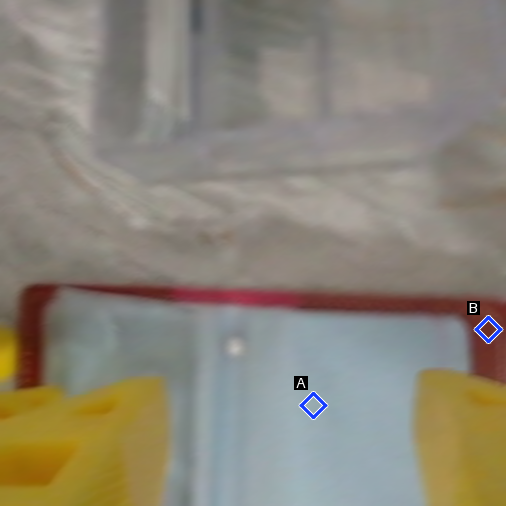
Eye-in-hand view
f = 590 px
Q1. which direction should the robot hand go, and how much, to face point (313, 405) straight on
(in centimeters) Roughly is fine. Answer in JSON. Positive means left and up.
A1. {"left_cm": -1, "up_cm": -6}

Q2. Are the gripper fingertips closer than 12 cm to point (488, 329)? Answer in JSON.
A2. {"value": true}

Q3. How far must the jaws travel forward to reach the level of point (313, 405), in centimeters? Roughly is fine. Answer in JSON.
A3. {"value_cm": 5}

